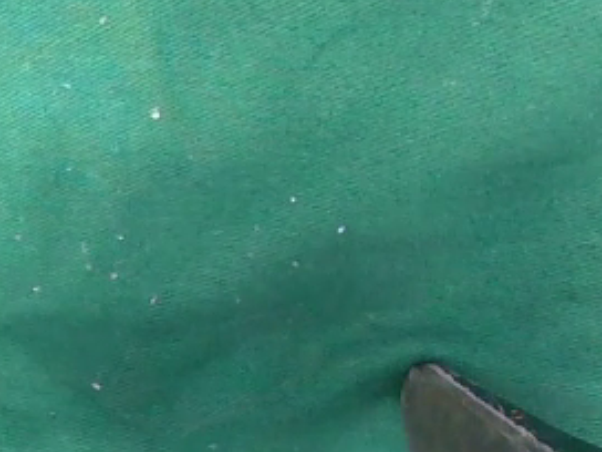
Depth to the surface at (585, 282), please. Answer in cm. approximately 14.5 centimetres
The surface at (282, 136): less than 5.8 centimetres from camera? no
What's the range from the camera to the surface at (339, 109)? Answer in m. approximately 0.140 metres
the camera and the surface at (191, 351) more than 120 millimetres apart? yes
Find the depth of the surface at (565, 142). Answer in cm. approximately 13.8 centimetres
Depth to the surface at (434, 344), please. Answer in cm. approximately 15.1 centimetres
